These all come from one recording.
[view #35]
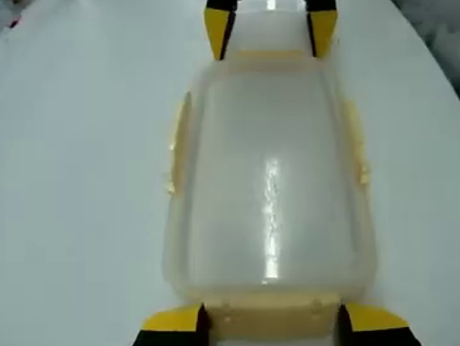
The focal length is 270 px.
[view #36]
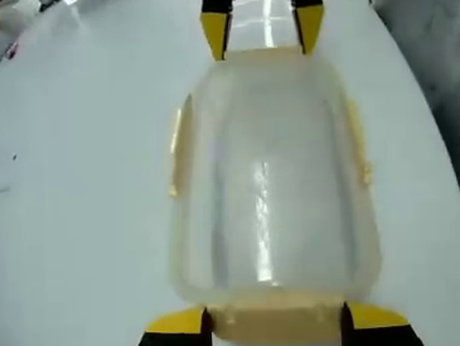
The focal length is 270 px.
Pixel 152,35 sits 14.7 inches from the camera.
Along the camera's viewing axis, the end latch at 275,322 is 4.1 inches out.
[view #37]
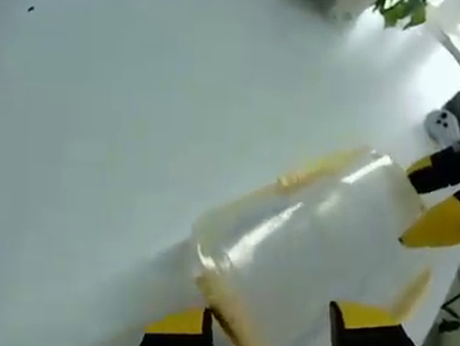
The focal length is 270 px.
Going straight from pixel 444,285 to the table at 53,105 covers 19.0 inches.
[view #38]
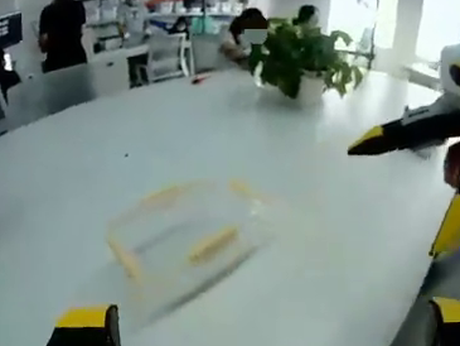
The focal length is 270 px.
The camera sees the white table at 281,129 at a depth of 26.8 inches.
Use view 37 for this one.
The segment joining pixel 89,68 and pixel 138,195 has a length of 5.6 inches.
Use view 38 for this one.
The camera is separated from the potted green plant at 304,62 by 28.5 inches.
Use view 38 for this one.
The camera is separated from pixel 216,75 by 49.5 inches.
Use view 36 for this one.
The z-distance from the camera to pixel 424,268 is 6.3 inches.
